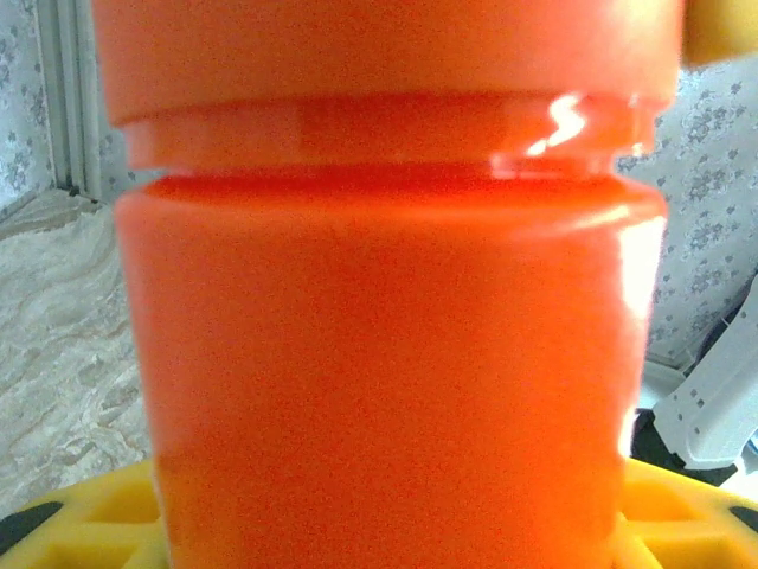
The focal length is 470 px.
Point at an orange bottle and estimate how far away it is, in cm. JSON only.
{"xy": [391, 255], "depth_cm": 4.3}
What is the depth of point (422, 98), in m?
0.043
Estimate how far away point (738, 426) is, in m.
0.390
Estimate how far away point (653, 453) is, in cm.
45.4
